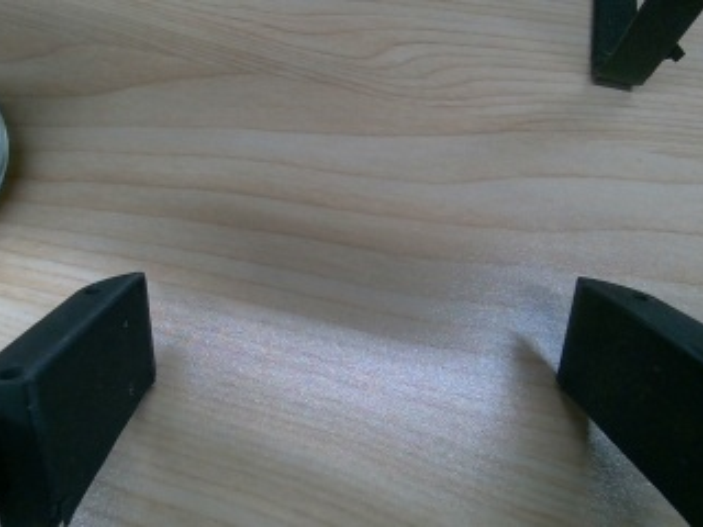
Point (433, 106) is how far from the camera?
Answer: Roughly 3.2 in
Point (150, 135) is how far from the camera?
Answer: Roughly 2.9 in
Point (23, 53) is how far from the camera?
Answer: Roughly 3.2 in
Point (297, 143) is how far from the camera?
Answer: Roughly 3.0 in
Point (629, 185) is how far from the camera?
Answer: Roughly 3.0 in
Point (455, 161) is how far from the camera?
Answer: Roughly 3.0 in
